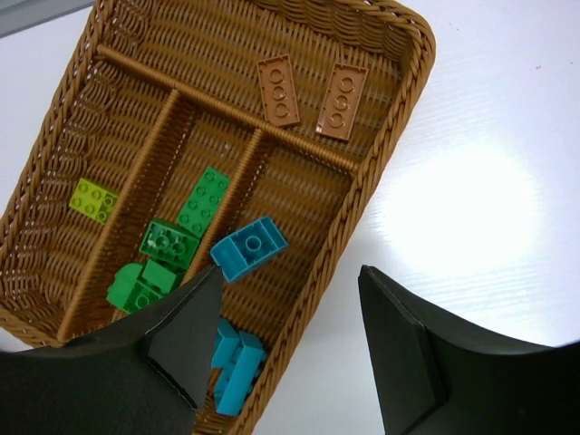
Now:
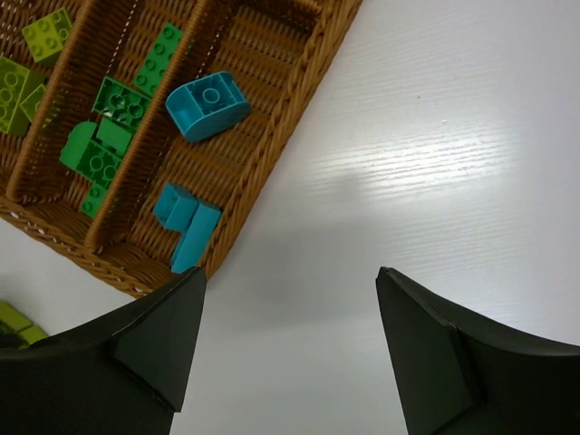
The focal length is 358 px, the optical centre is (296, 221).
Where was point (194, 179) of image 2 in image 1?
[234, 310]
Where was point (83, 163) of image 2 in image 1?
[130, 302]
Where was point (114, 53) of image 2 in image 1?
[158, 194]
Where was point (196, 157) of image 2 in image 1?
[236, 288]
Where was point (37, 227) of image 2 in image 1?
hidden
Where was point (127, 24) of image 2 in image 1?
[170, 167]
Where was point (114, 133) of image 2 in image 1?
[159, 273]
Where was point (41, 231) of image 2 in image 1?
hidden
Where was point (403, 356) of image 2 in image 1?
on the gripper
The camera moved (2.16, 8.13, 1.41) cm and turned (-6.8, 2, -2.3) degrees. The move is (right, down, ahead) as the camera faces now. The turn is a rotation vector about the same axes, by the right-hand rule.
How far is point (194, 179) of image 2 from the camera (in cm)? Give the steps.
Same point in image 1: (234, 310)
Lens distortion: small
With the camera's turn undone = (234, 310) rotated by (6.8, -2, 2.3) degrees = (220, 264)
Disparity in y = 264 - 179 = 85 px
Pixels from centre = 264 - 221 = 43 px
Depth = (focal length * move down - pixels from centre * move ahead) / disparity = (358 * 8.13 - 43 * 1.41) / 85 = (2910.54 - 60.63) / 85 = 2849.91 / 85 = 33.5 cm
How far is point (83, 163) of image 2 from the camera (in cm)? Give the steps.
Same point in image 1: (130, 302)
Lens distortion: small
With the camera's turn undone = (130, 302) rotated by (6.8, -2, 2.3) degrees = (116, 252)
Disparity in y = 252 - 163 = 89 px
Pixels from centre = 252 - 221 = 31 px
Depth = (focal length * move down - pixels from centre * move ahead) / disparity = (358 * 8.13 - 31 * 1.41) / 89 = (2910.54 - 43.71) / 89 = 2866.83 / 89 = 32.2 cm
